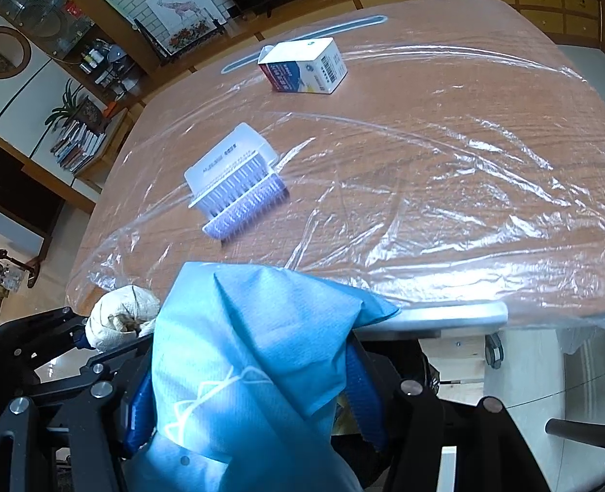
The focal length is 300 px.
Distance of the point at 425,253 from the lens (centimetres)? 17.1 centimetres
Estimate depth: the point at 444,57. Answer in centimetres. 24.1 centimetres
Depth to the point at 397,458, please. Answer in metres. 0.054 metres
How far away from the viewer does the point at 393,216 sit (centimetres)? 19.1 centimetres
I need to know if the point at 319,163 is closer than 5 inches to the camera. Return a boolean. false
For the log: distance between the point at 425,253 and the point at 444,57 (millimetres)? 226 millimetres
